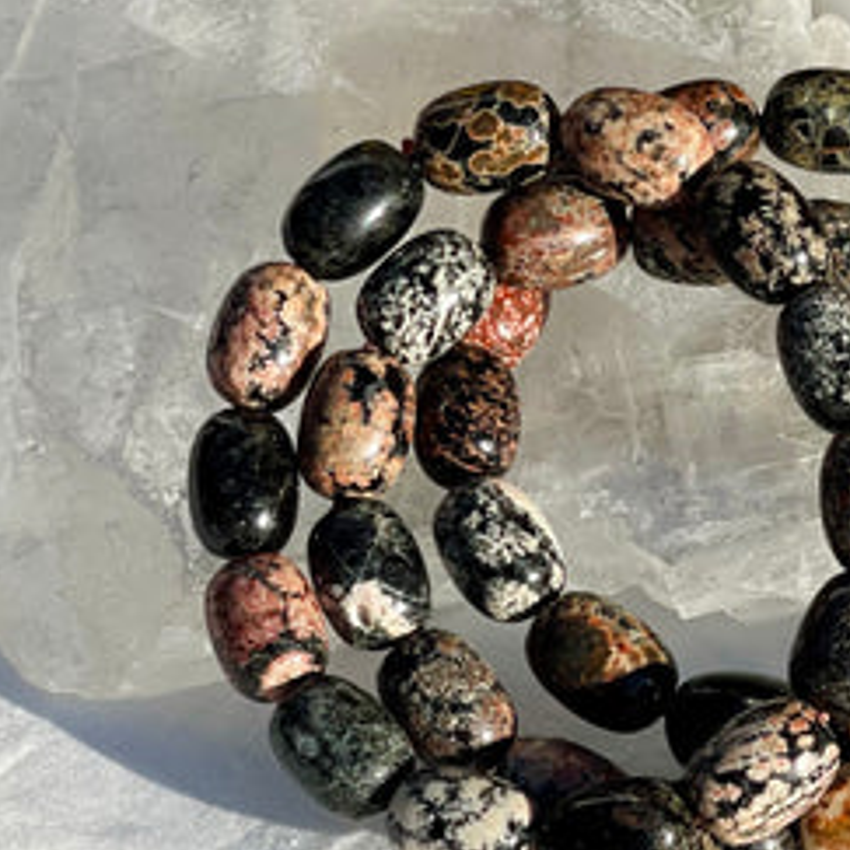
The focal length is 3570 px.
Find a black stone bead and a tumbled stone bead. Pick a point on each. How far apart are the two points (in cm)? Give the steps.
Black stone bead: pixel (613, 837), depth ≈ 34.4 cm
Tumbled stone bead: pixel (764, 771), depth ≈ 34.4 cm
Gap across the image ≈ 1.6 cm
Depth gap = 34.4 - 34.4 = 0.0 cm
Distance = √(gap across the image² + depth gap²) = √(1.6² + 0.0²) = 1.6 cm
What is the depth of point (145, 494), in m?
0.372
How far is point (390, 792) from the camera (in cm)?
35.3
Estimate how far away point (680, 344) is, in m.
0.380
